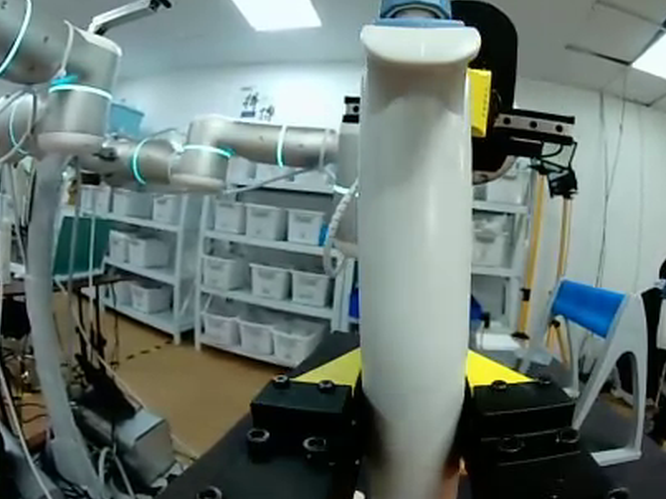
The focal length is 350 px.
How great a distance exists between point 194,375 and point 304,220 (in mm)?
1359

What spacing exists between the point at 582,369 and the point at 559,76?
2.568 meters

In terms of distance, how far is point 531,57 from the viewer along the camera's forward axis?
2.099 meters

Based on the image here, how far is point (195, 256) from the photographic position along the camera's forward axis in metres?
2.908

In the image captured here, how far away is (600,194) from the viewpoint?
225.4cm

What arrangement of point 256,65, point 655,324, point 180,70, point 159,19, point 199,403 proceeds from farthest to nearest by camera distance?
point 180,70 > point 256,65 > point 159,19 > point 199,403 > point 655,324

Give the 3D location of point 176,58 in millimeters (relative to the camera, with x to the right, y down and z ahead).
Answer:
(-1828, -1956, 3108)

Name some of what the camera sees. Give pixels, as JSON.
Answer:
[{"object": "white pipette", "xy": [412, 202]}]

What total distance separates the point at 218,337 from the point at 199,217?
3.371 feet

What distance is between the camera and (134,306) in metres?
2.954

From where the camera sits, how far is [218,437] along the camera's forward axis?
1.536 metres

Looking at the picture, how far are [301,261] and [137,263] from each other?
1.583 meters

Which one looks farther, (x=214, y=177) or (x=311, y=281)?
(x=311, y=281)

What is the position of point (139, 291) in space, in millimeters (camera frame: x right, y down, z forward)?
(-1851, 411, 2920)

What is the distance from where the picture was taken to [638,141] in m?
2.124

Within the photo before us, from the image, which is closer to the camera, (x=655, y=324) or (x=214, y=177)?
(x=214, y=177)

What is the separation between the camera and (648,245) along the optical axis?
2119 millimetres

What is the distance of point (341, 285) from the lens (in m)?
2.334
